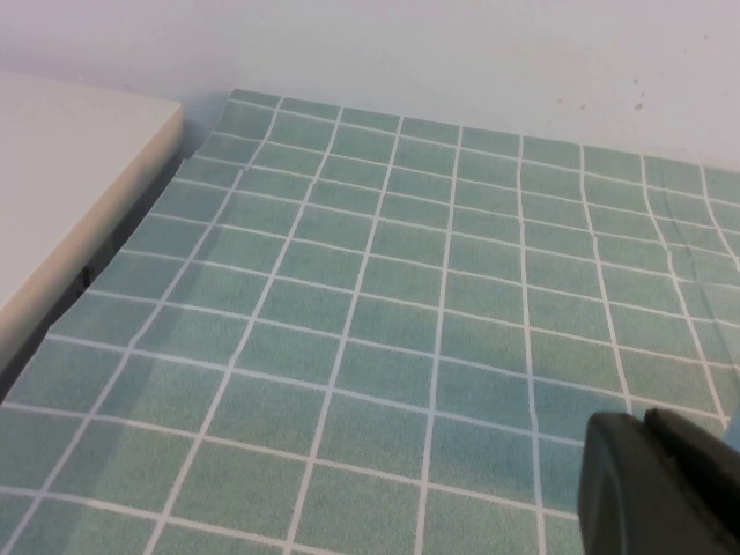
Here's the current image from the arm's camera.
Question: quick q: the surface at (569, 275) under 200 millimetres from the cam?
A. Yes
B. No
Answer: B

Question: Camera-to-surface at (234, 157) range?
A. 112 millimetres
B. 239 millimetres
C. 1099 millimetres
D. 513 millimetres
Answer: D

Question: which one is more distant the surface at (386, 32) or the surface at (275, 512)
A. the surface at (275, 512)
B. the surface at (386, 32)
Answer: B

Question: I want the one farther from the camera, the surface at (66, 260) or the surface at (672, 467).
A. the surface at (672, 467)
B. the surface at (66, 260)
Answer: B

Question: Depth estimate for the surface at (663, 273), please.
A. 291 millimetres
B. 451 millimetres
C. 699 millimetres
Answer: B

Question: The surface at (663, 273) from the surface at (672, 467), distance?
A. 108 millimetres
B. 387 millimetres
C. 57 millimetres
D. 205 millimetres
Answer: B

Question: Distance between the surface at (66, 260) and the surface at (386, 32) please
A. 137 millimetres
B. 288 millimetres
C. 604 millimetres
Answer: B

